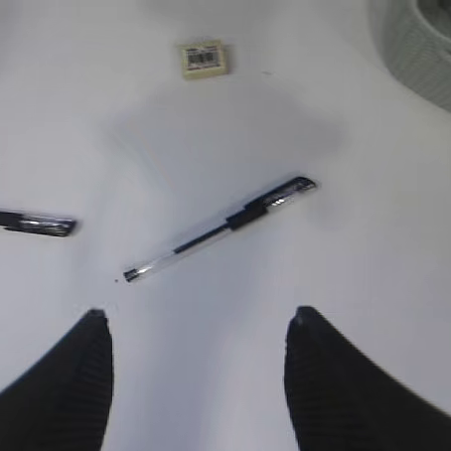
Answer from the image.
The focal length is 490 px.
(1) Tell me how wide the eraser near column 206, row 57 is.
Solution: About 0.034 m.
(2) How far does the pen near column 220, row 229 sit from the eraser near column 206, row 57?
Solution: About 0.126 m.
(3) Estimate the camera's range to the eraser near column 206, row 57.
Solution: About 0.355 m.
